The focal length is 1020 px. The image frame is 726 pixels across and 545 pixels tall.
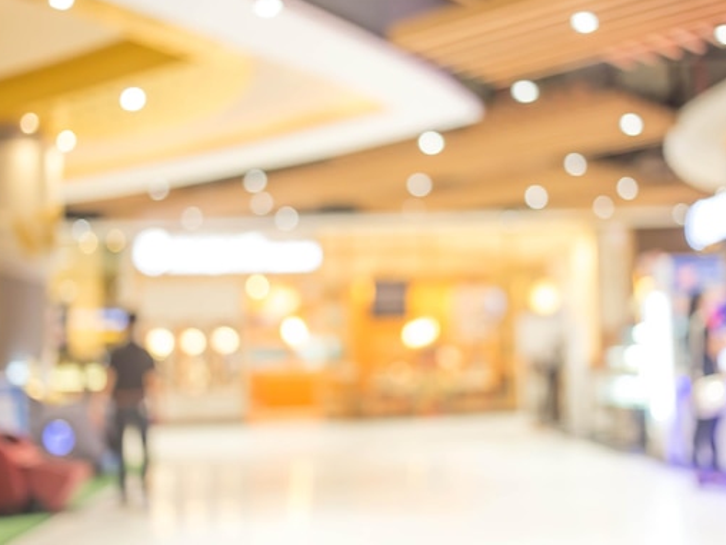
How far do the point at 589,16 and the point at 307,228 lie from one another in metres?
12.6

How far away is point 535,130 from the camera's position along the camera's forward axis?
11.6 m

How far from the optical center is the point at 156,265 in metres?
19.8

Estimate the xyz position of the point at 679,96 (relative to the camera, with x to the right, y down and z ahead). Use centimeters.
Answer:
(338, -188, 1084)

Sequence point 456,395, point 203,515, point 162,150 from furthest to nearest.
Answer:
point 456,395 > point 162,150 > point 203,515

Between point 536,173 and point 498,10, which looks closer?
point 498,10

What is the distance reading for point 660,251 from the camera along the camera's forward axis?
18615mm

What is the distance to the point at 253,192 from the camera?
53.1 feet

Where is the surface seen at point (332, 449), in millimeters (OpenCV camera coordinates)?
(-424, 2448, 14116)

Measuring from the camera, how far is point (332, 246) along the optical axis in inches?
800

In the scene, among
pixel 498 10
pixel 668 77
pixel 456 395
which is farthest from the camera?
pixel 456 395

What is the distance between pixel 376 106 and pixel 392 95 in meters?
0.80

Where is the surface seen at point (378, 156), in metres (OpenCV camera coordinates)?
(0.20, -1.51, 13.34)

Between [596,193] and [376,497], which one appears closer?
[376,497]

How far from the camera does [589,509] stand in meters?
8.23

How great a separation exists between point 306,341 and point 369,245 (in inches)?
92.2

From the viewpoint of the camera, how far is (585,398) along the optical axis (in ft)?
51.9

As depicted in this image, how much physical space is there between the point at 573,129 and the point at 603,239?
5963mm

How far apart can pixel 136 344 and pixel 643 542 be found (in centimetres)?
486

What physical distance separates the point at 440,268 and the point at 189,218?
5275mm

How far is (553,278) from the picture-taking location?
2012 centimetres

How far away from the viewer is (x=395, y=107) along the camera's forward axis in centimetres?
1033

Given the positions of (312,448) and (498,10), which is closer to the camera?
(498,10)
